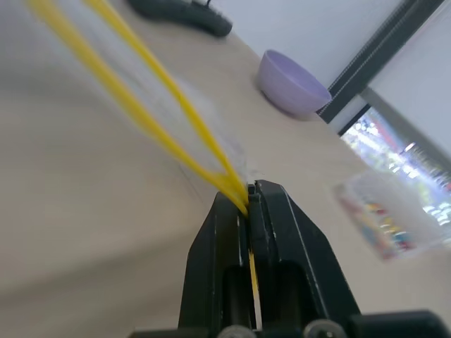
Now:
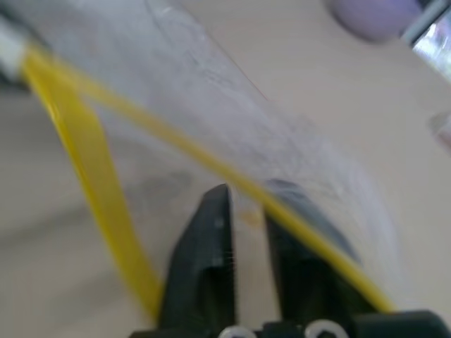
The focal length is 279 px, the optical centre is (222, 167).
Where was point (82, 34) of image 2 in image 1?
out of view
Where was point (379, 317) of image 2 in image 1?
on the gripper
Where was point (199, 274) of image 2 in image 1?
on the gripper
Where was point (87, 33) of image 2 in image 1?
out of view
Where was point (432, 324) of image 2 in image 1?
on the gripper
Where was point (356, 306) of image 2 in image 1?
on the gripper
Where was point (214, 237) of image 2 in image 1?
on the gripper
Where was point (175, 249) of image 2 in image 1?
on the gripper
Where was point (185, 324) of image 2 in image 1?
on the gripper
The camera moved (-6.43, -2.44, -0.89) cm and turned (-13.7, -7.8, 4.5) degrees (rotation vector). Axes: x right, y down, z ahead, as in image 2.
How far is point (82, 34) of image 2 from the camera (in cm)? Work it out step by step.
In image 1: out of view, so can't triangulate
Depth ≈ 14.8 cm
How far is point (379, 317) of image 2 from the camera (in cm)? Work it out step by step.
In image 1: it moves with the camera, so can't triangulate
Depth ≈ 4.9 cm
